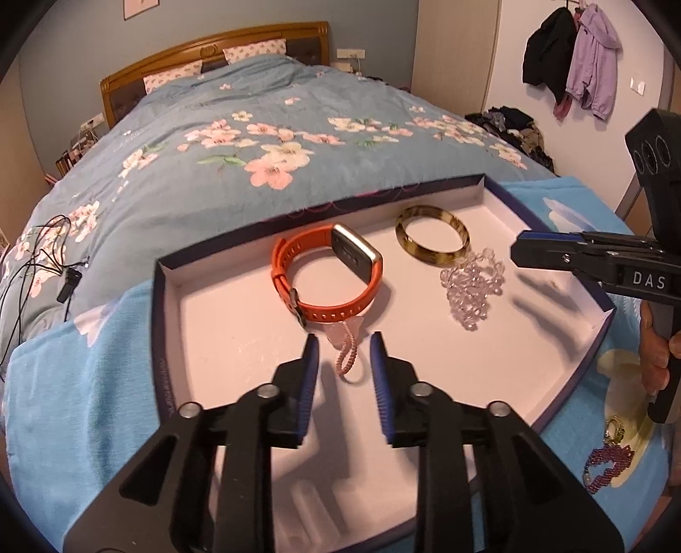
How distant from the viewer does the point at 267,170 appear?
36.5cm

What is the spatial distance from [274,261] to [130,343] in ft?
0.40

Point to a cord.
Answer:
(347, 345)

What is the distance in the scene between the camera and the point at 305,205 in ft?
1.13

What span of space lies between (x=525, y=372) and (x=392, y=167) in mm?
370

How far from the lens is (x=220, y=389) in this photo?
123 millimetres

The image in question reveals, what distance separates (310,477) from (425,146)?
2.037 feet

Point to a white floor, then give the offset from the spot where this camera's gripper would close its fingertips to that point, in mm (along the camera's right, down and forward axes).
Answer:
(221, 323), offset (-75, -4, 18)

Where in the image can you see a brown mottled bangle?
(432,240)

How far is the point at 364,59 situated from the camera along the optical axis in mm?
1695

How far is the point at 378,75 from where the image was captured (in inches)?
73.32

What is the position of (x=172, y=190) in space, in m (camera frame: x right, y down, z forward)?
(-0.259, -0.127, 0.322)

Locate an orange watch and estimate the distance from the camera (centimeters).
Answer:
(328, 272), 17.6 centimeters

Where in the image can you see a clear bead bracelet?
(473, 289)

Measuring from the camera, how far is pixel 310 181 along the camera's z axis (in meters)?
0.37

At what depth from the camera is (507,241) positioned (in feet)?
0.68

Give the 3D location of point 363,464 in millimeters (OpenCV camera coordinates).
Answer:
(10, 92, 102)

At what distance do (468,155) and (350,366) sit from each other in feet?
1.92

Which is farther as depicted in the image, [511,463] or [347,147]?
[347,147]

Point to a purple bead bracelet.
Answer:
(609,460)

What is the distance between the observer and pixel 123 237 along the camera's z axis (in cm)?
27.4

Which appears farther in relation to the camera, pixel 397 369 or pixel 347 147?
pixel 347 147
